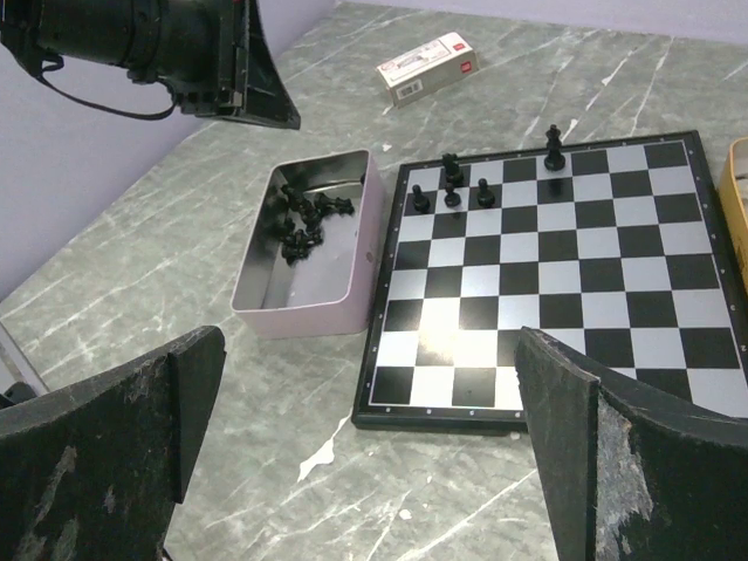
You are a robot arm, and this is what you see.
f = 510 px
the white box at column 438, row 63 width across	6 cm
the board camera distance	41 cm
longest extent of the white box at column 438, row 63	11 cm
